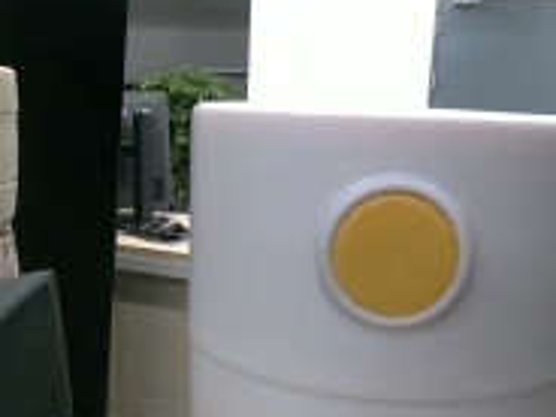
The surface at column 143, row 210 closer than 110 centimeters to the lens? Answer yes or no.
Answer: No
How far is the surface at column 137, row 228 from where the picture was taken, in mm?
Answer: 1948 millimeters
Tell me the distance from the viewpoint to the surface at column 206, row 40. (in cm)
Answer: 386.8 centimeters
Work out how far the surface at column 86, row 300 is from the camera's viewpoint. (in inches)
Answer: 60.5 inches
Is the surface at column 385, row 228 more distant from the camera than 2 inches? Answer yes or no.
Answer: Yes
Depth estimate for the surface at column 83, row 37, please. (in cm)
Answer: 150.8 centimeters
